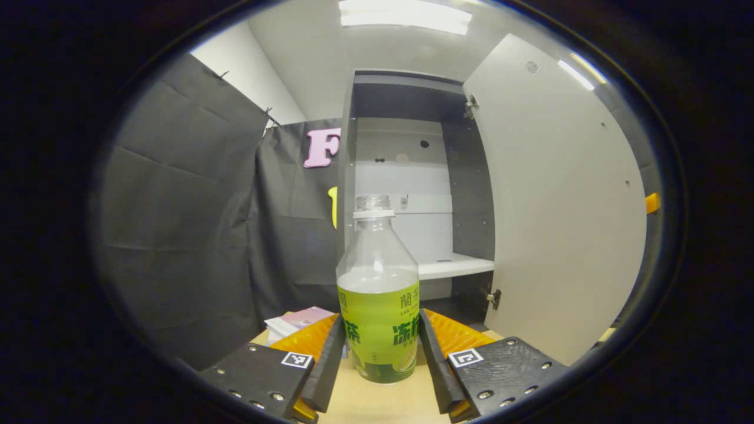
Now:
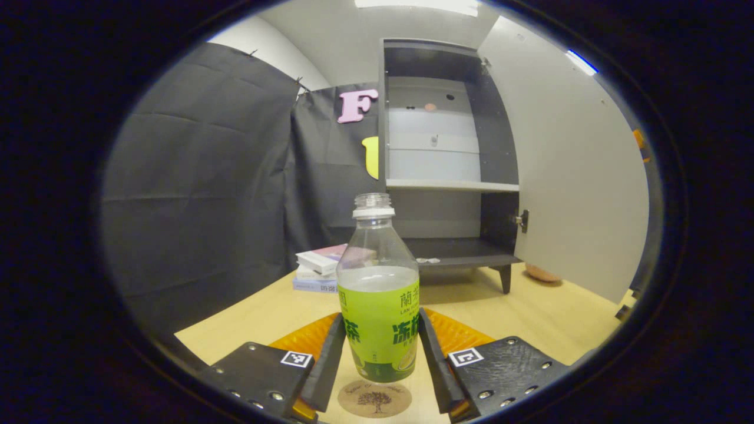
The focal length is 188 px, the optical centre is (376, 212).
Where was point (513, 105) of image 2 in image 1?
[501, 168]
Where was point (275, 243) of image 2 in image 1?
[244, 298]
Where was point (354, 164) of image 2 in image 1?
[319, 217]
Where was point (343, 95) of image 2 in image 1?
[311, 133]
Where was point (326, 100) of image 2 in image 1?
[293, 139]
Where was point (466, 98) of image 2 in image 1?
[442, 144]
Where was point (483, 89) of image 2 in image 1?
[464, 139]
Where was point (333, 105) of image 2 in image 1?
[300, 145]
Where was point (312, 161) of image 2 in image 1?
[276, 211]
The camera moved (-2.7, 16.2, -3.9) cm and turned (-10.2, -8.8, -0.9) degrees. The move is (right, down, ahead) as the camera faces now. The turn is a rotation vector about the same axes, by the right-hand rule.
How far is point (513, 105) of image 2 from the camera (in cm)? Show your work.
Same point in image 1: (501, 168)
Lens distortion: too large to triangulate
Depth by eye ≈ 32.9 cm
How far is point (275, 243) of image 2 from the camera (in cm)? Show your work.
Same point in image 1: (244, 298)
Lens distortion: too large to triangulate
Depth by eye ≈ 97.5 cm
